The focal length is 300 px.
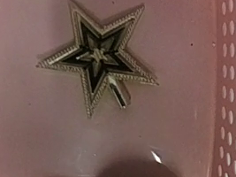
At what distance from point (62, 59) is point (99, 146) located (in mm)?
75

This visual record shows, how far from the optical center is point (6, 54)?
0.239m

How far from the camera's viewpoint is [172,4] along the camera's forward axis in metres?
0.226

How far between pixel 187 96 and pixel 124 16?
79mm

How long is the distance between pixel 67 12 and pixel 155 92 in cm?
9.3

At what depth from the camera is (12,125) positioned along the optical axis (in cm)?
24.5

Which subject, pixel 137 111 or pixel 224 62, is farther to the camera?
pixel 137 111

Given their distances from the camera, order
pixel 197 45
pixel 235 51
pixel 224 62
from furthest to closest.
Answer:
pixel 197 45 → pixel 224 62 → pixel 235 51

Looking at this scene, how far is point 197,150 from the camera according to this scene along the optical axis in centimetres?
23.6

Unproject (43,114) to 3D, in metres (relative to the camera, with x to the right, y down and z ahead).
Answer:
(-0.060, 0.021, 0.242)

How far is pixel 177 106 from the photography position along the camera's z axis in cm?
23.4

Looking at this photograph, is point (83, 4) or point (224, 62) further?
point (83, 4)

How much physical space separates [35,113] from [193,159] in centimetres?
13.4

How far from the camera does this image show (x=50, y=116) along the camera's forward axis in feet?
0.794

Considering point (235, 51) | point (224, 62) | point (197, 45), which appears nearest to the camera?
point (235, 51)

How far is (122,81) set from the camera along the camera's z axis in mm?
234

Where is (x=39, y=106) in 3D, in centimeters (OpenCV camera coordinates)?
(-6.4, 1.5, 24.2)

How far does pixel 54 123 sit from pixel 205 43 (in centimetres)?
13.6

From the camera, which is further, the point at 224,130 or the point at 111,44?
the point at 111,44

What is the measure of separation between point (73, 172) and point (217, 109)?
4.98 inches

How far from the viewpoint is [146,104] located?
0.235 metres

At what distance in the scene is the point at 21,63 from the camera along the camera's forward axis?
239 millimetres

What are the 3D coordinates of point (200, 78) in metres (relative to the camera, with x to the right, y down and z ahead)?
(0.064, -0.008, 0.230)
